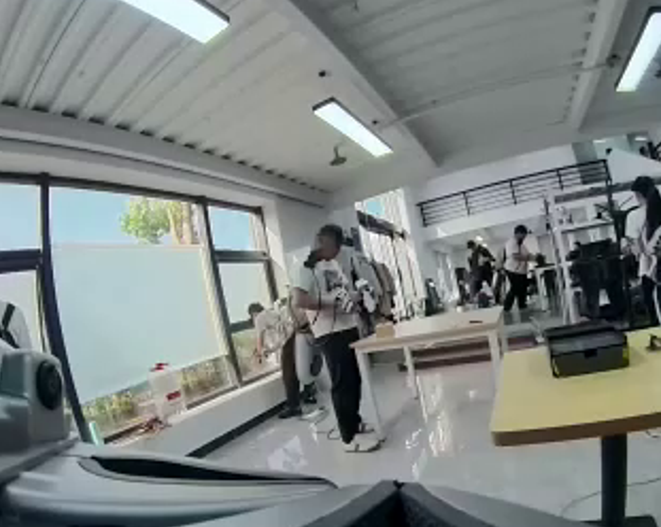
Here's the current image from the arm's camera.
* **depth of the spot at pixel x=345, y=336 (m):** 5.78
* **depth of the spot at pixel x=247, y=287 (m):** 10.48
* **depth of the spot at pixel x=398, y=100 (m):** 7.99
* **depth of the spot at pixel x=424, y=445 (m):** 4.89
